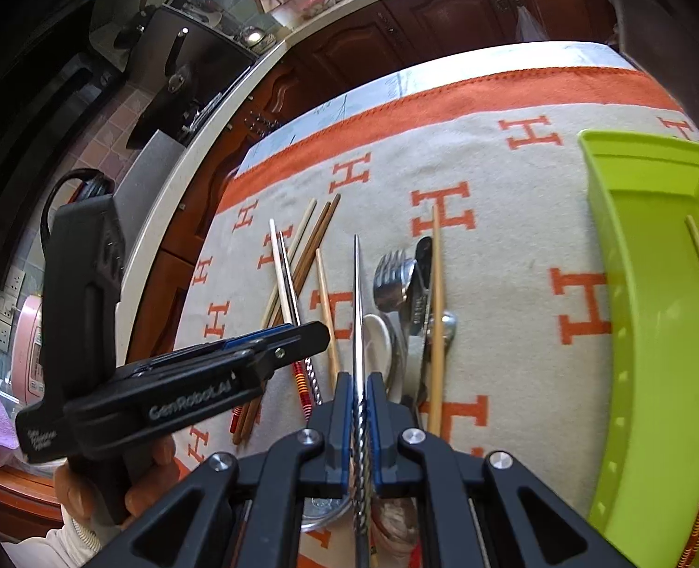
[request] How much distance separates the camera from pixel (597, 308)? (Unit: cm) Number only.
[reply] 10.9
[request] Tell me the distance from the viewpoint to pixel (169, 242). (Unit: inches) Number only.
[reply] 17.7
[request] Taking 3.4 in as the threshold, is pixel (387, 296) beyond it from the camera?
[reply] yes
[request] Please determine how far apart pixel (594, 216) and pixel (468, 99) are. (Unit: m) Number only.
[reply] 0.179
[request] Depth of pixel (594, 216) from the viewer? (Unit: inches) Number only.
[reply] 4.8
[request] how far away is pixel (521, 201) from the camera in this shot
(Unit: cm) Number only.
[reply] 15.9
